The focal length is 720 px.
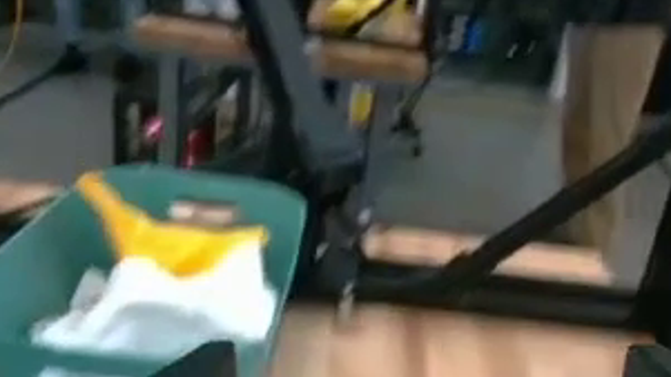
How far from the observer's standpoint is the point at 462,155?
3.822 metres

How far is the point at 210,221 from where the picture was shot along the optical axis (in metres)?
0.646

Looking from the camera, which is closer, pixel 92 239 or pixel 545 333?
pixel 92 239

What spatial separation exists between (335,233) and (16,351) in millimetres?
381

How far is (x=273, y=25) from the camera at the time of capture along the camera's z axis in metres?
0.673

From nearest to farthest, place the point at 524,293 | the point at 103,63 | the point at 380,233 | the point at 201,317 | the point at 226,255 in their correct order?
1. the point at 201,317
2. the point at 226,255
3. the point at 524,293
4. the point at 380,233
5. the point at 103,63

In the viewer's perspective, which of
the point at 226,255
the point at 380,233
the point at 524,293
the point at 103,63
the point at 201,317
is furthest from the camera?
the point at 103,63

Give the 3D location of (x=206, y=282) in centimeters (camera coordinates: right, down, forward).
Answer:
(-9.2, 6.8, 51.9)

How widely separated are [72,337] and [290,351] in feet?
0.680

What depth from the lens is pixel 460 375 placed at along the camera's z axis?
1.994 feet

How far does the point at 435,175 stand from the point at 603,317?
9.139ft

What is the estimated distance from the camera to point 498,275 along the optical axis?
0.756 m

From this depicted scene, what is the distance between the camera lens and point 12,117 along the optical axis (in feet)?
11.872

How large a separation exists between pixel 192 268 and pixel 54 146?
117.67 inches

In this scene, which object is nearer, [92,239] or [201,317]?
[201,317]

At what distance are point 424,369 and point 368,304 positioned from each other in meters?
0.110

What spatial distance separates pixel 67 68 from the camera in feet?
14.623

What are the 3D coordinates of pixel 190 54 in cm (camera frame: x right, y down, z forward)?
(-37.0, -34.1, 192.3)

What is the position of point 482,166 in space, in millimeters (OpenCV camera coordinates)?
(758, -109, 3697)

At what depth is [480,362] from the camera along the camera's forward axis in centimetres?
63.0

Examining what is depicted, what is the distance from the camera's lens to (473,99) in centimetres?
506.3

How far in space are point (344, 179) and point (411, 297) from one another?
0.136m

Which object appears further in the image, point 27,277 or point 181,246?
point 181,246
